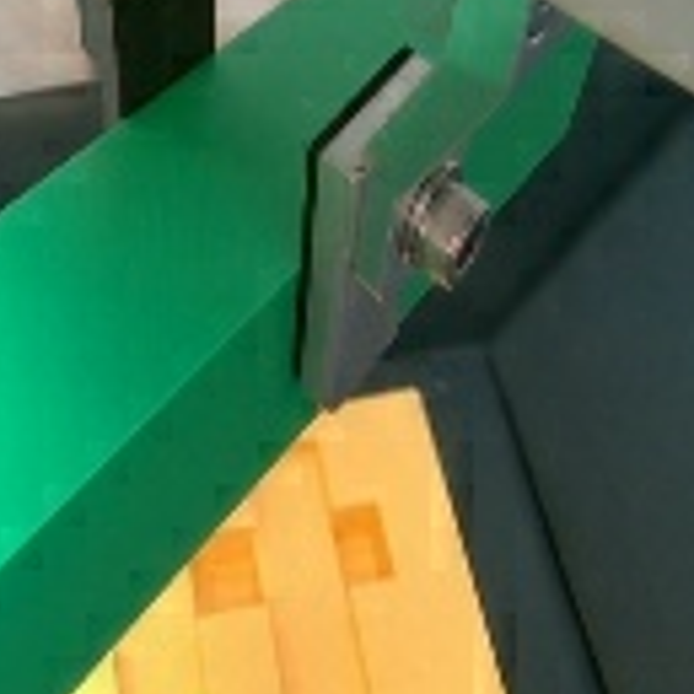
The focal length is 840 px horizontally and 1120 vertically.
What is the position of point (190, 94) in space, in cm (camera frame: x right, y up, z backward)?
(-3.0, 3.6, -15.9)

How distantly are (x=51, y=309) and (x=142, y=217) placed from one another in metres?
0.022

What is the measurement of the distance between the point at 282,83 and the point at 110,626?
3.32 inches

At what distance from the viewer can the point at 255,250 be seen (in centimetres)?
13.8

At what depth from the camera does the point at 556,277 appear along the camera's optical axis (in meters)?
0.526

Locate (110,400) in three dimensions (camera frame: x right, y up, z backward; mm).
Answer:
(-34, -6, -117)

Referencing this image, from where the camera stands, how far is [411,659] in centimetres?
38.4

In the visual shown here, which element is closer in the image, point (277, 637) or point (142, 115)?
point (142, 115)

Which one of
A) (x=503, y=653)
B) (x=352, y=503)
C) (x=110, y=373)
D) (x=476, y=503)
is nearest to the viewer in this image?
(x=110, y=373)

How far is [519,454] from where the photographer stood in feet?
1.695

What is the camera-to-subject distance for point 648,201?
1.639 ft

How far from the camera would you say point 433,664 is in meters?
0.385

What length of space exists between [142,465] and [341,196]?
0.133ft

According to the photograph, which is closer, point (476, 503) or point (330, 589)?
point (330, 589)

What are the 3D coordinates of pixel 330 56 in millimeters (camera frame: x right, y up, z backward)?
(-4, 43, -172)

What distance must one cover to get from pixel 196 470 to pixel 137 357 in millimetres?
19

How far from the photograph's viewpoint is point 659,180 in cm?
49.9

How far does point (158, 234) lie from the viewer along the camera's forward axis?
138mm

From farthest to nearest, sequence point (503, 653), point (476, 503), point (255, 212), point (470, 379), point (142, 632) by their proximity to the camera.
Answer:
point (470, 379)
point (476, 503)
point (503, 653)
point (142, 632)
point (255, 212)

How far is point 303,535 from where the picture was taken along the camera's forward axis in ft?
1.373

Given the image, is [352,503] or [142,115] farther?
[352,503]

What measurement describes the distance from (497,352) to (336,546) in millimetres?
165

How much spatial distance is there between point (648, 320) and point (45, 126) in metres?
0.321
